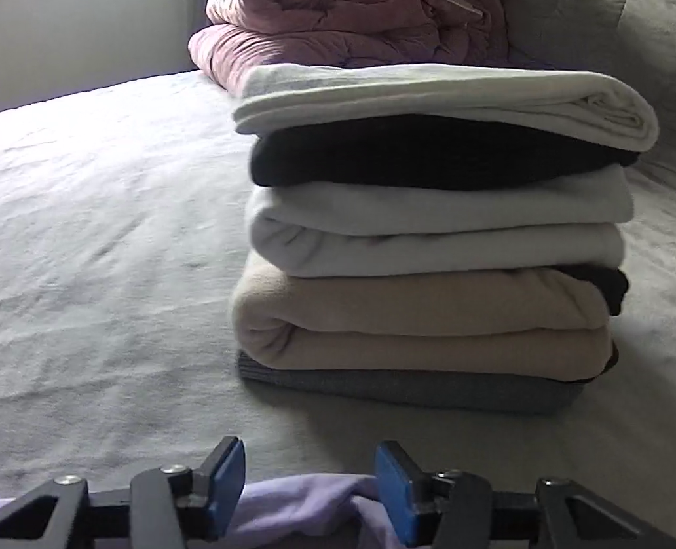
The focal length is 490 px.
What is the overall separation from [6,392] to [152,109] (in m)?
0.738

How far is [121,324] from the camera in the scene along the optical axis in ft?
0.981

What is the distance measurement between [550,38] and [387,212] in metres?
0.757

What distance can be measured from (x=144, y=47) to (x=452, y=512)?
242.1 cm

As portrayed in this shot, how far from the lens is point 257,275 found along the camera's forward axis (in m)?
0.234

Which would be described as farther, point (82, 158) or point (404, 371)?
point (82, 158)

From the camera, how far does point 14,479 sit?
0.190 m

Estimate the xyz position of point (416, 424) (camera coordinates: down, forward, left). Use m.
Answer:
(0.076, 0.241, -0.041)

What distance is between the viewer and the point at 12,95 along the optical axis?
6.089 feet

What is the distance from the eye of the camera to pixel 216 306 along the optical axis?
322mm

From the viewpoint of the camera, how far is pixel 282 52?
0.722m

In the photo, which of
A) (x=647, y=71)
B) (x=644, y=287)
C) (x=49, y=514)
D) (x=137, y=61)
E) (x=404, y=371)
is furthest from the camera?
(x=137, y=61)

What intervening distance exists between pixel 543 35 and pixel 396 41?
0.269 m

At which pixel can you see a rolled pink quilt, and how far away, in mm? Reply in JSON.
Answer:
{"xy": [357, 2], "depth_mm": 738}

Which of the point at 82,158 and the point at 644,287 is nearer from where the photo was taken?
the point at 644,287

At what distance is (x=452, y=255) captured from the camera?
0.694 ft

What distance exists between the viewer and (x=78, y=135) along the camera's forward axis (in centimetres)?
73.4

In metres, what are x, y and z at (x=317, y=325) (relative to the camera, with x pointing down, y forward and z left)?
(0.024, 0.229, 0.010)
